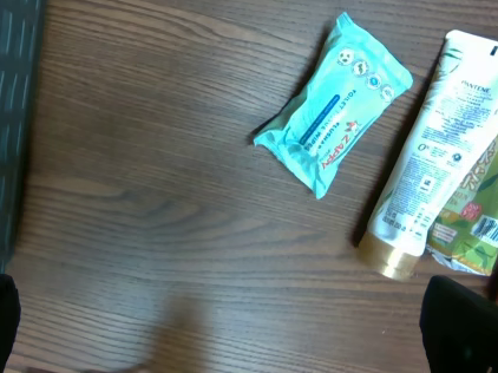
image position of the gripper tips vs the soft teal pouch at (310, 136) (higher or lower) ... Lower.
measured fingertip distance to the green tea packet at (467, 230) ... 29.2 centimetres.
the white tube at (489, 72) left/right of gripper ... Right.
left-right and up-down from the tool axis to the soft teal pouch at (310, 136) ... 7.8 centimetres right, then 4.6 centimetres down.
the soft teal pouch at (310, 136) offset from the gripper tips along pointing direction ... 21.7 centimetres.
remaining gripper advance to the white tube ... 23.9 centimetres.
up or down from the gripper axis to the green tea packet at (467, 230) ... Down.
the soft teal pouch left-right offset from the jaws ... 7.8 centimetres right.
